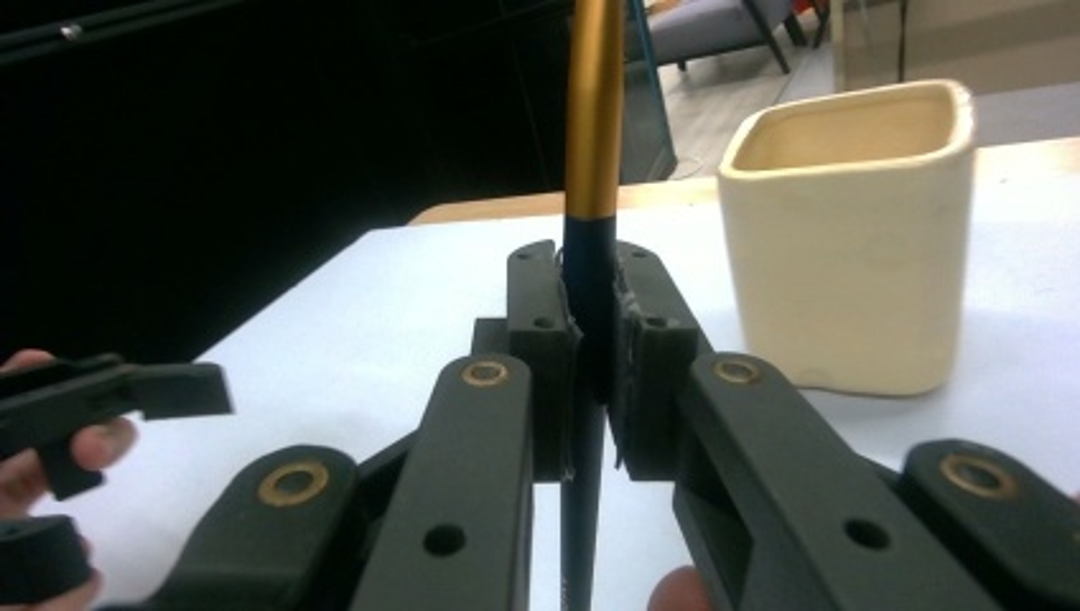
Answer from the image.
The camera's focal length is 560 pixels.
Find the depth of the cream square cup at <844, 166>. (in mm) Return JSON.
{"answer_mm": 189}
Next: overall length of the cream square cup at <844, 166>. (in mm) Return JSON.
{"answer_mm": 131}
